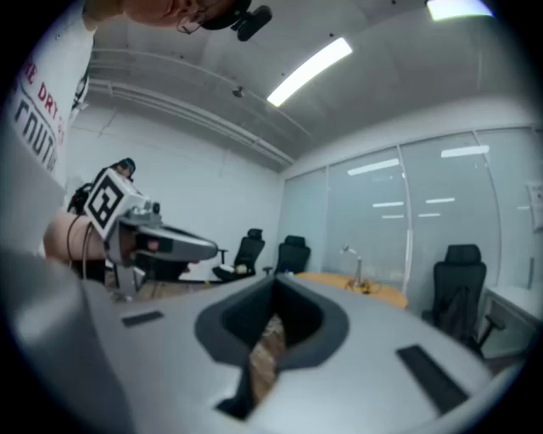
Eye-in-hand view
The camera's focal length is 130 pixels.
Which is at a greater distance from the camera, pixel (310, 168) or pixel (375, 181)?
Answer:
The farther one is pixel (310, 168).
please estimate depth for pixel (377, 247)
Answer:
It's about 3.9 ft away.
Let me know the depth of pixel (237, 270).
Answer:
Pixel (237, 270) sits about 5.8 ft away.
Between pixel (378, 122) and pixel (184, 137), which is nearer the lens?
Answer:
It looks like pixel (378, 122) is nearer.
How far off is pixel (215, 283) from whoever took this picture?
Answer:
Pixel (215, 283) sits about 6.7 ft away.
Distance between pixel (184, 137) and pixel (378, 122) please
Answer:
Roughly 10.9 ft.
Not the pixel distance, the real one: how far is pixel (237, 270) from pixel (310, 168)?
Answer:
It's about 7.3 ft.
